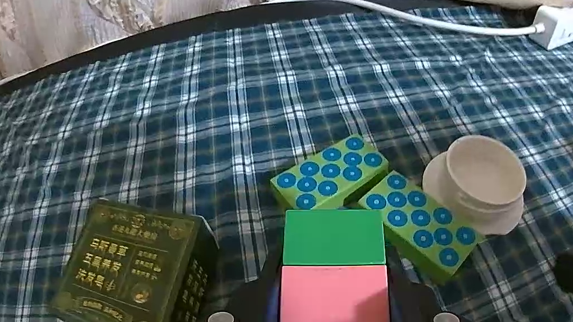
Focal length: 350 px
**Question:** If you pull the dark green box at (138, 271) toward the centre of the photo, on which side of it are you, left or right?
**Answer:** right

**Question:** Turned upside down by a half turn, would the image show the dark green box at (138, 271) in its left half?
**Answer:** no

